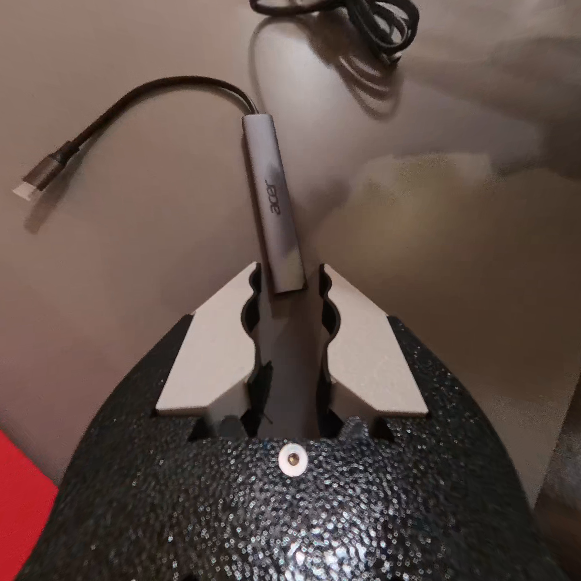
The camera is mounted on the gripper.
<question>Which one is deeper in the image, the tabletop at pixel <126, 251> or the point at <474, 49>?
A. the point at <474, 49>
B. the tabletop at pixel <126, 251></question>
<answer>A. the point at <474, 49></answer>
